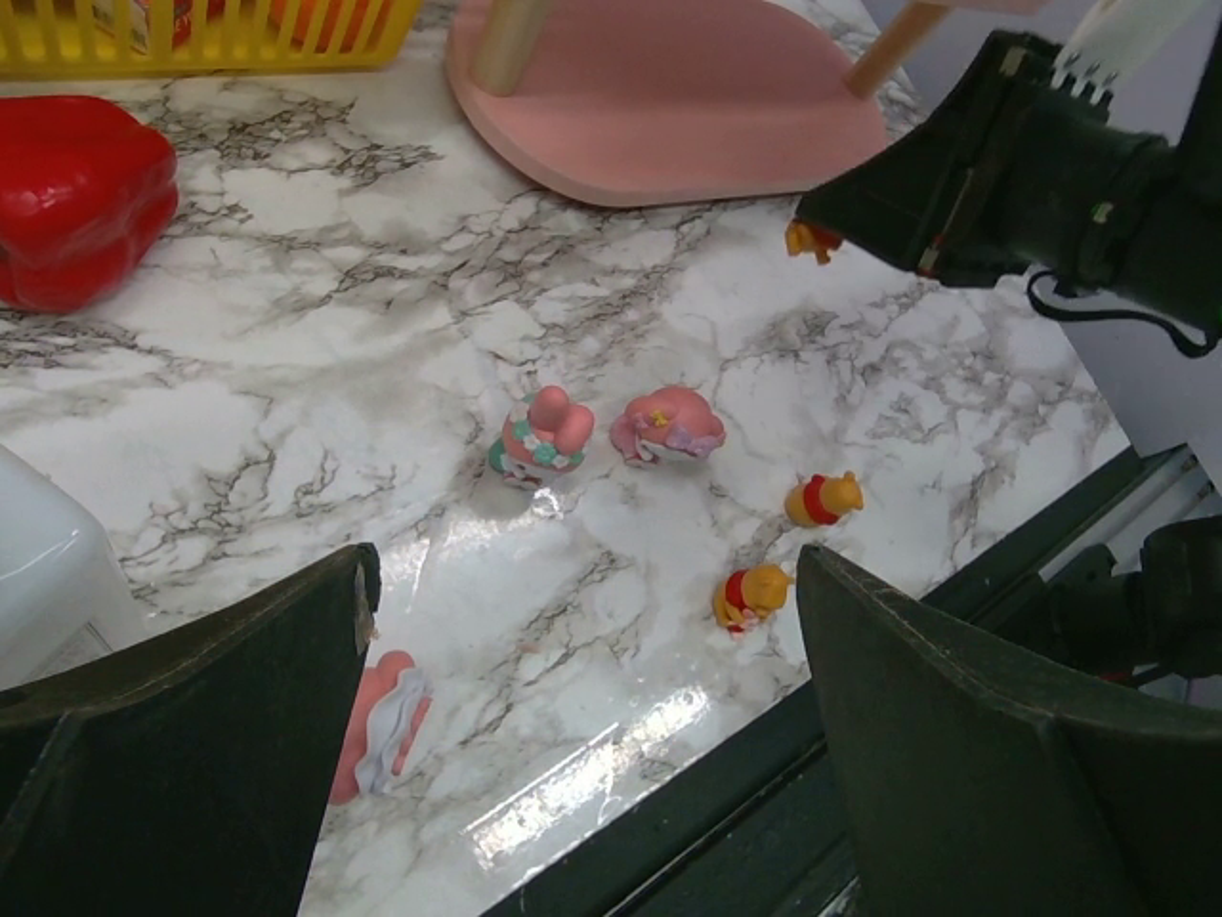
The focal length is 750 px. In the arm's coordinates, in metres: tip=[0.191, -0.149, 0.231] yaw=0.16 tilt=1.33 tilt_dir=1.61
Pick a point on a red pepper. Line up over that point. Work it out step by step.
Red pepper: pixel (86, 172)
Spot straight below the gripper: (407, 680)
Gap right in the picture ≈ -0.148 m
Gap up in the picture ≈ 0.182 m
Picture right, in the arm's axes = (cos(yaw), sin(yaw)) = (cos(0.16), sin(0.16)) = (0.987, 0.159)
Picture up, in the arm's axes = (-sin(yaw), cos(yaw)) = (-0.159, 0.987)
Move = gap right × picture right + gap up × picture up = -0.148 × (0.987, 0.159) + 0.182 × (-0.159, 0.987) = (-0.175, 0.156) m
Goal = tip + move = (0.191, -0.149) + (-0.175, 0.156) = (0.016, 0.007) m
Distance to move = √((-0.175)² + 0.156²) = 0.234 m
Lined up already (within 0.02 m)? 0.234 ≥ 0.02, so no
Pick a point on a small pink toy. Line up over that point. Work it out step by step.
Small pink toy: pixel (669, 425)
Spot straight below the gripper: (407, 680)
Gap right in the picture ≈ 0.120 m
Gap up in the picture ≈ 0.138 m
Picture right, in the arm's axes = (cos(yaw), sin(yaw)) = (cos(0.16), sin(0.16)) = (0.987, 0.159)
Picture up, in the arm's axes = (-sin(yaw), cos(yaw)) = (-0.159, 0.987)
Move = gap right × picture right + gap up × picture up = 0.120 × (0.987, 0.159) + 0.138 × (-0.159, 0.987) = (0.096, 0.155) m
Goal = tip + move = (0.191, -0.149) + (0.096, 0.155) = (0.287, 0.006) m
Distance to move = √(0.096² + 0.155²) = 0.182 m
Lined up already (within 0.02 m)? 0.182 ≥ 0.02, so no
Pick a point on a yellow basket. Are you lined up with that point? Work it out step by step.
Yellow basket: pixel (52, 39)
Spot straight below the gripper: (407, 680)
Gap right in the picture ≈ -0.187 m
Gap up in the picture ≈ 0.273 m
Picture right, in the arm's axes = (cos(yaw), sin(yaw)) = (cos(0.16), sin(0.16)) = (0.987, 0.159)
Picture up, in the arm's axes = (-sin(yaw), cos(yaw)) = (-0.159, 0.987)
Move = gap right × picture right + gap up × picture up = -0.187 × (0.987, 0.159) + 0.273 × (-0.159, 0.987) = (-0.228, 0.240) m
Goal = tip + move = (0.191, -0.149) + (-0.228, 0.240) = (-0.037, 0.091) m
Distance to move = √((-0.228)² + 0.240²) = 0.331 m
Lined up (within 0.02 m)? 0.331 ≥ 0.02, so no
